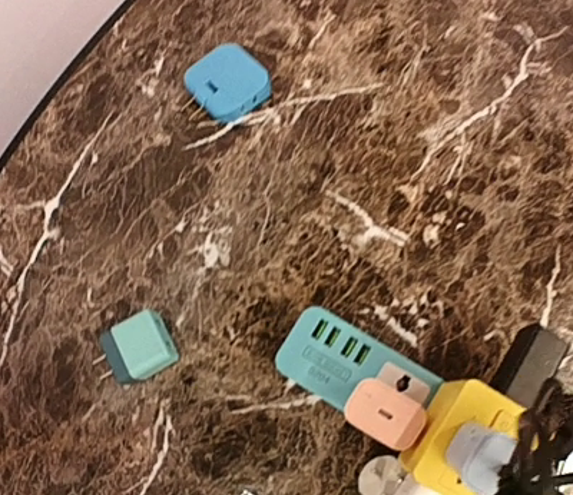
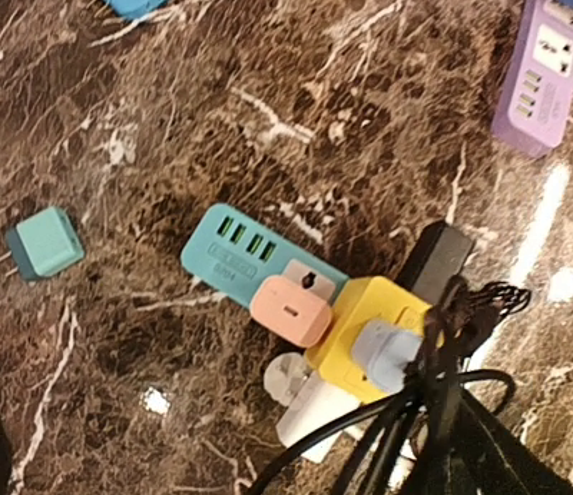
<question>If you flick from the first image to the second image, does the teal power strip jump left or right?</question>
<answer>left</answer>
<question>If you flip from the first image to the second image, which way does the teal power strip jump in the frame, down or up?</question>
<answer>up</answer>
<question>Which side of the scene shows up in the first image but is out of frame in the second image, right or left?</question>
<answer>left</answer>
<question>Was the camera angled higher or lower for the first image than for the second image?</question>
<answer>higher</answer>
